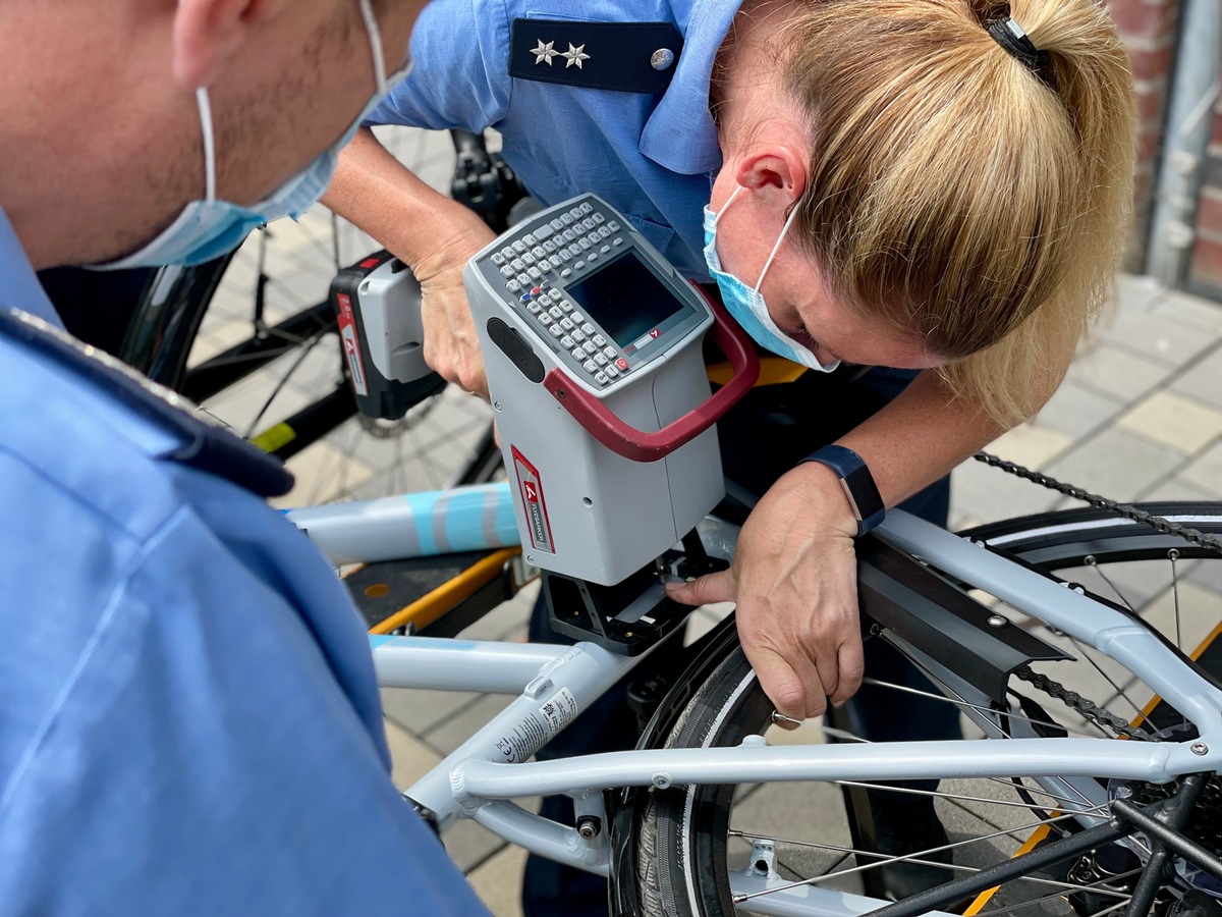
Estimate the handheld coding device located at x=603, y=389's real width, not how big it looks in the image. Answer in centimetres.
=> 16.9
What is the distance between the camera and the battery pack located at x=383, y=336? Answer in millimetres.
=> 1392
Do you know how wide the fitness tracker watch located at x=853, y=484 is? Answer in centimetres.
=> 1.9
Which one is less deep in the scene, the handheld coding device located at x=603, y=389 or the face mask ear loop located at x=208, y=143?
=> face mask ear loop
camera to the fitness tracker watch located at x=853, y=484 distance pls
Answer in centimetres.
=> 122.8
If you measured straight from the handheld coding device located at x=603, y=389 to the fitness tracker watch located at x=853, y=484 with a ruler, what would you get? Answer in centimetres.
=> 17.8
